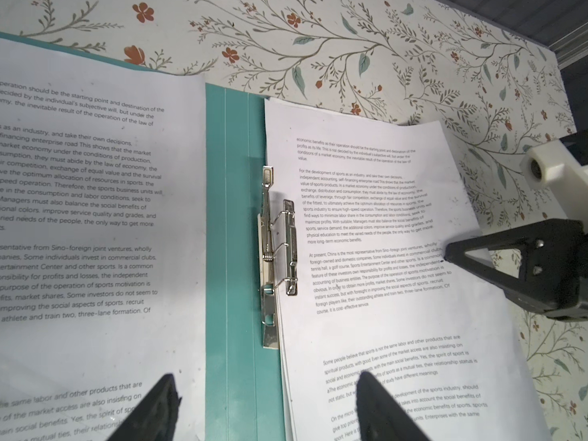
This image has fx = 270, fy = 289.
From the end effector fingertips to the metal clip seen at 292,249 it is 119 mm.
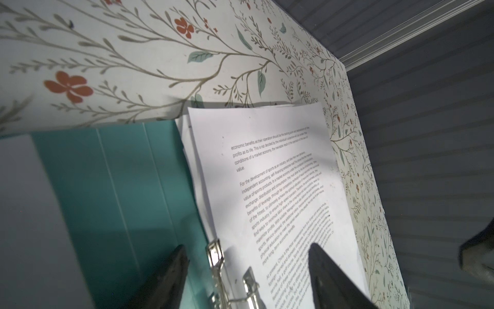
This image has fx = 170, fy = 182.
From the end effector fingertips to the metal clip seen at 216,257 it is 28 mm.
